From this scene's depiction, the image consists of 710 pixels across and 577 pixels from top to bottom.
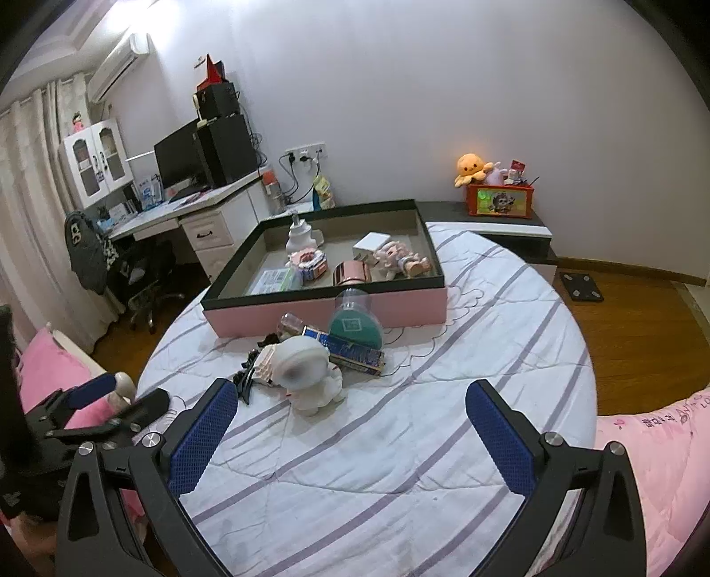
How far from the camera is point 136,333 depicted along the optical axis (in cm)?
164.2

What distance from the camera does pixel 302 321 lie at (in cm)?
29.4

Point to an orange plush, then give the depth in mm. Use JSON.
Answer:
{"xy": [472, 168], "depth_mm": 1053}

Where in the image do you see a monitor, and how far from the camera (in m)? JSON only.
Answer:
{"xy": [182, 164], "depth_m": 1.360}

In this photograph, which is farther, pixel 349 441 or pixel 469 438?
pixel 349 441

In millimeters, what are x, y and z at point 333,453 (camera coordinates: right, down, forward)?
(-13, 117, 193)

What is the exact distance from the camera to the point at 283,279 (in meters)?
0.34

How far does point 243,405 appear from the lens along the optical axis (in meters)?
0.24

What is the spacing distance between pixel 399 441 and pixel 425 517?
6.6cm

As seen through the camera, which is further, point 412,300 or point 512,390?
point 412,300

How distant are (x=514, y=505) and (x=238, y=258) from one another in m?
0.44

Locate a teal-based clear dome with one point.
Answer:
[355,319]

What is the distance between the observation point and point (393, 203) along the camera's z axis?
1.413 ft

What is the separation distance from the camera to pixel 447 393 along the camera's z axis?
0.705ft

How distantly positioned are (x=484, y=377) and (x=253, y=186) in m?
1.46

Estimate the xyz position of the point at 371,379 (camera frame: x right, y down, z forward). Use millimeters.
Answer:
(20, 68, 245)

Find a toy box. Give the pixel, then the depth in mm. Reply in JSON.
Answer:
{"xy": [499, 199], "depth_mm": 1069}

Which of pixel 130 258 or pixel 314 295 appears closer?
pixel 314 295

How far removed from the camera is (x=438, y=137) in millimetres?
1142

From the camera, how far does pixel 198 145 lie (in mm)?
1082

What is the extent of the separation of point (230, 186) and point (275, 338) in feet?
3.92
